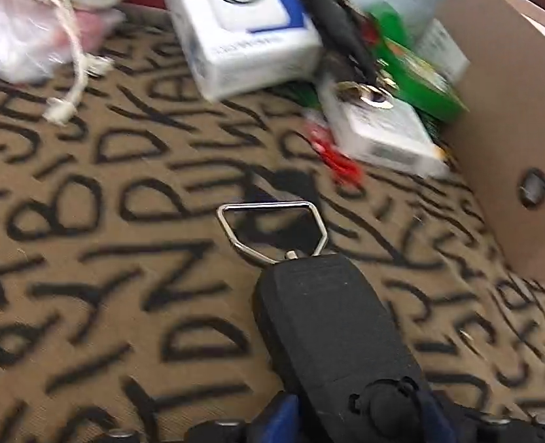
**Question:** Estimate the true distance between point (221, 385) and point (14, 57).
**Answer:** roughly 21.0 cm

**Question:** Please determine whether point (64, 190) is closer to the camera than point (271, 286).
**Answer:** no

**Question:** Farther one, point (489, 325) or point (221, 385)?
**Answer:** point (489, 325)

